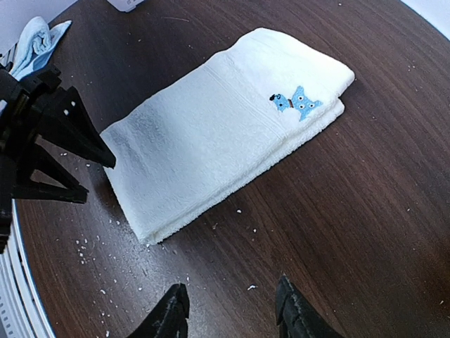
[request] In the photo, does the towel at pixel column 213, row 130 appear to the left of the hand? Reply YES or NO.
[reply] YES
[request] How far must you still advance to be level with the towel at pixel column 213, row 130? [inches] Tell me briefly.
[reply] The towel at pixel column 213, row 130 is 6in ahead.
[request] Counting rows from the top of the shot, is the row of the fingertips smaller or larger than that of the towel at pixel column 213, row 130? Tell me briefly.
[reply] The row number is larger for the fingertips.
